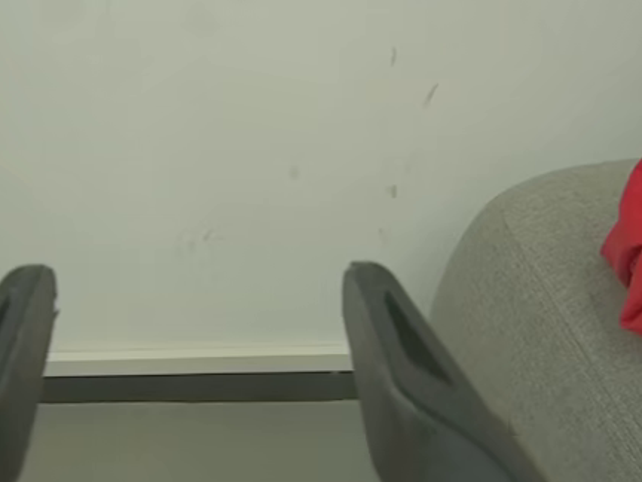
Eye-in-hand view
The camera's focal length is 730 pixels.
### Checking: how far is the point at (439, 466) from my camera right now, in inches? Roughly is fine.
It's 3 in away.

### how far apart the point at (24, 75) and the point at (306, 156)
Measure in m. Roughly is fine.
Somewhere around 0.27 m.

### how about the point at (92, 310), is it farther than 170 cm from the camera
no

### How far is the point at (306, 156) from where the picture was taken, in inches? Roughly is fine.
Close to 27 in.

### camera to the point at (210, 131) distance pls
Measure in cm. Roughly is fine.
Estimated at 66 cm.

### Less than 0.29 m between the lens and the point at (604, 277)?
no

